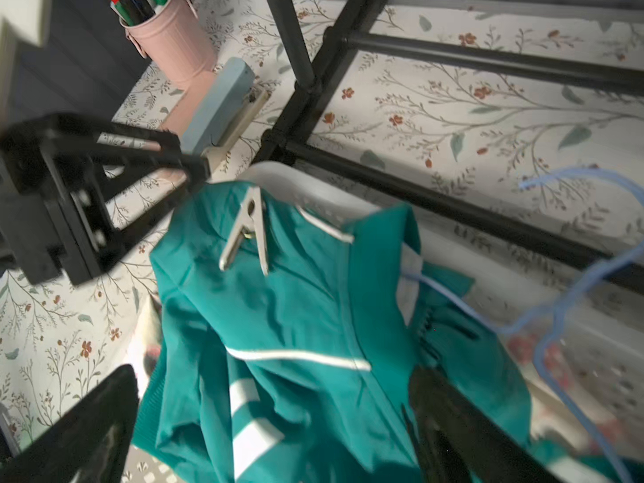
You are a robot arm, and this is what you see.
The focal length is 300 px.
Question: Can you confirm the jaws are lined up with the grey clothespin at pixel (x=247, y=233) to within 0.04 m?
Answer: yes

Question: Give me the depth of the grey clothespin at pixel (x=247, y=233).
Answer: 0.201 m

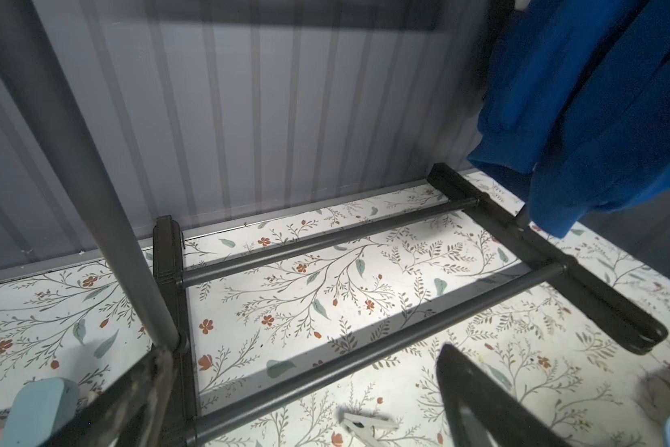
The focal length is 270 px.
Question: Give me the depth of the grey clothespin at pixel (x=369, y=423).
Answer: 0.274 m

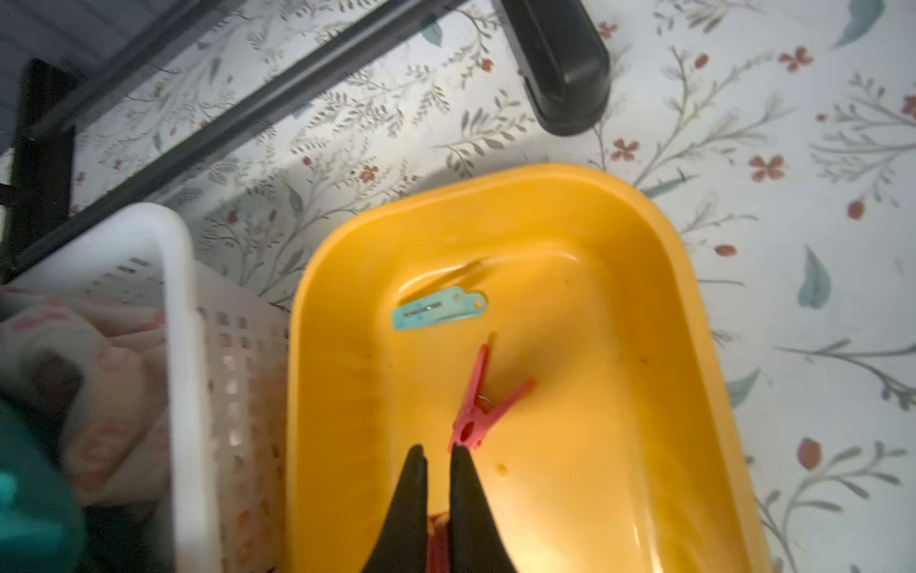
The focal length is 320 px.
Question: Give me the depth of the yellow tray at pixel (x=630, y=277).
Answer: 0.144 m

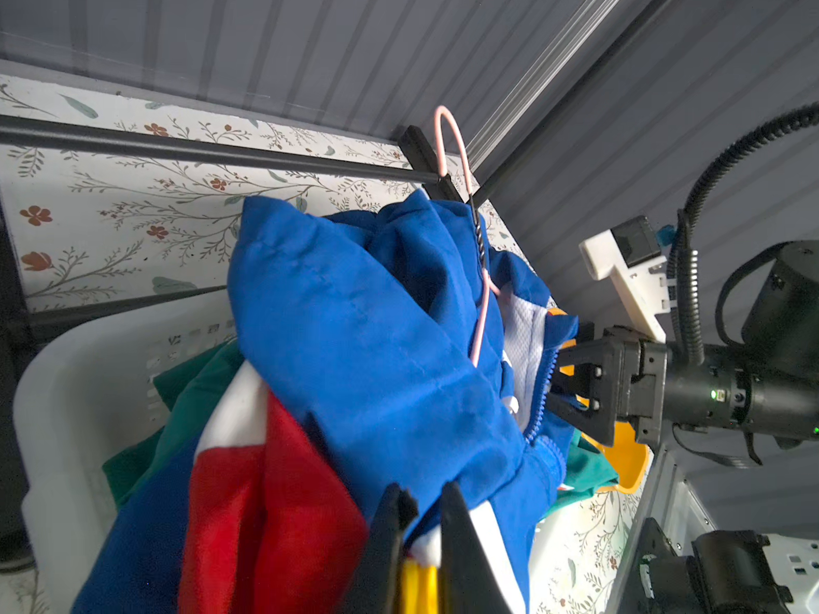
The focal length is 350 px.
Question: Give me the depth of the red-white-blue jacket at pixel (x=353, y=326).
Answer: 0.129 m

